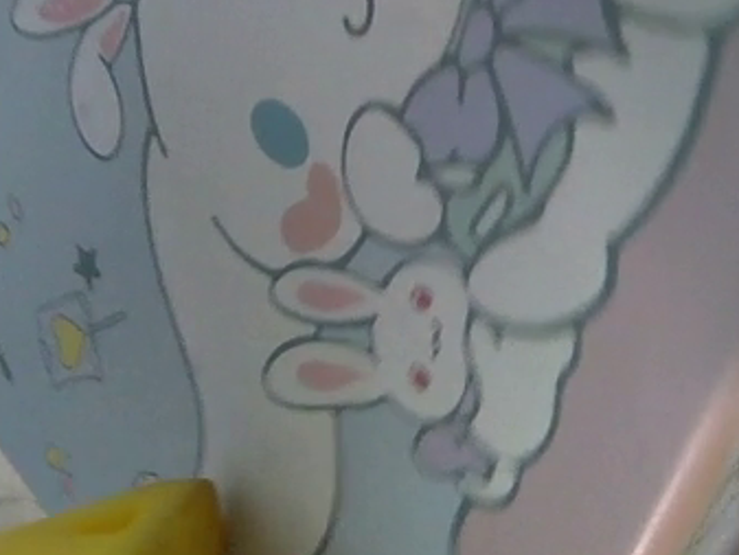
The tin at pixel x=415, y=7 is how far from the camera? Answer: Approximately 6.5 cm.
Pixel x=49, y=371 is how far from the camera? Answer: Approximately 12.3 cm.
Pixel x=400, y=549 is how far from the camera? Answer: Approximately 7.9 cm.
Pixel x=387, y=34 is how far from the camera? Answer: Approximately 6.8 cm.
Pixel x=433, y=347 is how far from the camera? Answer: Approximately 7.1 cm.
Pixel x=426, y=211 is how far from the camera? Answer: Approximately 6.8 cm.
